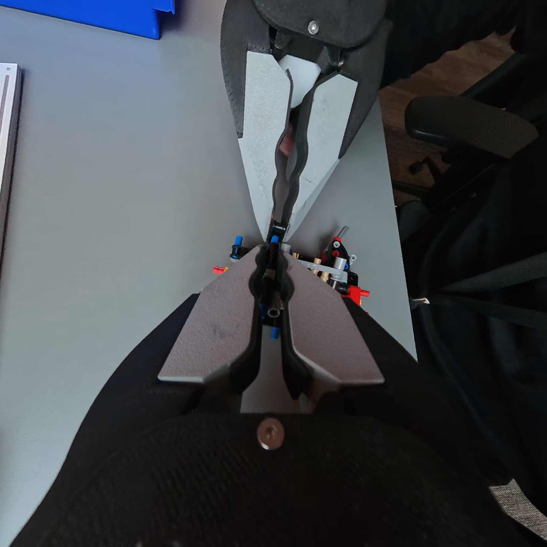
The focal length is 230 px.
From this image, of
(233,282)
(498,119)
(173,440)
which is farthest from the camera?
(498,119)

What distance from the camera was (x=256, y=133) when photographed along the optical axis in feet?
0.433

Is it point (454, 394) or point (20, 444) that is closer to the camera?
point (20, 444)

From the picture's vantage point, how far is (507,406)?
18.6 cm

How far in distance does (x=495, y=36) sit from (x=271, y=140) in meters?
3.166

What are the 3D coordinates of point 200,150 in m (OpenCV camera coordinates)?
(-0.064, -0.108, 0.201)

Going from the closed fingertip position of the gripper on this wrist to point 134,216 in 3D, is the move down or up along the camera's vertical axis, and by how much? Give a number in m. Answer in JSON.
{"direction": "up", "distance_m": 0.027}

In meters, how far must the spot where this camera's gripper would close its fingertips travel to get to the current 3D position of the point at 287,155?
0.125

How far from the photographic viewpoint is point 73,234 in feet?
0.519

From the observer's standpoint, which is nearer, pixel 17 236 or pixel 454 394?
pixel 17 236

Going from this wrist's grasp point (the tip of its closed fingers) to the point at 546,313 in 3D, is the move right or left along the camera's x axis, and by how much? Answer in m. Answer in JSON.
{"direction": "right", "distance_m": 0.197}

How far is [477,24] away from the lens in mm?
221

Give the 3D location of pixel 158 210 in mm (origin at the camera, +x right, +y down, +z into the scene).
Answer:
(-88, -48, 177)

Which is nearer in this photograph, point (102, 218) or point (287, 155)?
point (102, 218)

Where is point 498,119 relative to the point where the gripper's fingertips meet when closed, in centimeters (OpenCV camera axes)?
(33.6, -21.4, 18.9)

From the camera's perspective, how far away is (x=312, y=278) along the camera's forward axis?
0.105 meters

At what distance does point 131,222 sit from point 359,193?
0.204 meters

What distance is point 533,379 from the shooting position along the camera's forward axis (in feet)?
0.558

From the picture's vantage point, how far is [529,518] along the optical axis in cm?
85.1

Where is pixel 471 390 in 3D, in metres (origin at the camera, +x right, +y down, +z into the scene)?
(0.184, 0.108, 0.212)

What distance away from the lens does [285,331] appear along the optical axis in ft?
0.264

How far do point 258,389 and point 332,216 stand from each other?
0.157 metres

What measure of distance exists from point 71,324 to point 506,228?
13.68 inches

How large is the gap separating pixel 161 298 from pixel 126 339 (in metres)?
0.032

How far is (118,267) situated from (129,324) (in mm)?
41

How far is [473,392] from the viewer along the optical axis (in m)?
0.212

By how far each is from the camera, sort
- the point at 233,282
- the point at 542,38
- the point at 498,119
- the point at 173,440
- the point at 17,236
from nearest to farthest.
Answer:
1. the point at 173,440
2. the point at 233,282
3. the point at 17,236
4. the point at 542,38
5. the point at 498,119
